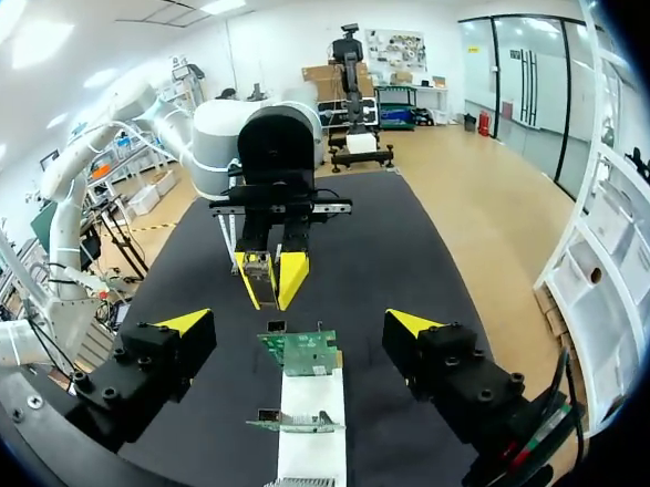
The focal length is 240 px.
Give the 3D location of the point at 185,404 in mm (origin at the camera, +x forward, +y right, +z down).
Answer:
(238, -198, 244)

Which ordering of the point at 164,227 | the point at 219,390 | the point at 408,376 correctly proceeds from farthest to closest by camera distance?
the point at 164,227 → the point at 219,390 → the point at 408,376

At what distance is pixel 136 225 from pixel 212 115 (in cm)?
281.8

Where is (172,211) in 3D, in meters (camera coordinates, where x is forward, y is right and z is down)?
(2.229, -1.725, -0.342)

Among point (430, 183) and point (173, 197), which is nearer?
point (430, 183)

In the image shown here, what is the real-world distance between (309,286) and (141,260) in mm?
1531

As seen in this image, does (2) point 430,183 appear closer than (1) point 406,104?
Yes

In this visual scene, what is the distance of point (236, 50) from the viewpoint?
2.51 m

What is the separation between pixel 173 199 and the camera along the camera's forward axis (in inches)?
96.79

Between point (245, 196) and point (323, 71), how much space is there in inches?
137.38

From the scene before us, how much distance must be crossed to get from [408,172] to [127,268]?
292.7 cm

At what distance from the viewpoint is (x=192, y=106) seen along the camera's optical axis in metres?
2.84

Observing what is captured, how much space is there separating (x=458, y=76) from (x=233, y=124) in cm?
475.8

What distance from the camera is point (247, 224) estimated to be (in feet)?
0.65

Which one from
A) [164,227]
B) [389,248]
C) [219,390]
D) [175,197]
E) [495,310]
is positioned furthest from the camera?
[175,197]

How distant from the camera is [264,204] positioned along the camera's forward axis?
0.21m

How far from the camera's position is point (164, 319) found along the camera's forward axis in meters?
0.36

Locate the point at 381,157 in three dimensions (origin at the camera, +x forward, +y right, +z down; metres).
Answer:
(2.222, 0.586, -0.864)

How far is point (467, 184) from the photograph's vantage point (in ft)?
6.39

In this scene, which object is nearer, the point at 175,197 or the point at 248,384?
the point at 248,384

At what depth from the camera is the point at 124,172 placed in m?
3.64

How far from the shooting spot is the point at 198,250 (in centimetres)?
50.0

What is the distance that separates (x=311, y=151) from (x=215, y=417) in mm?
354
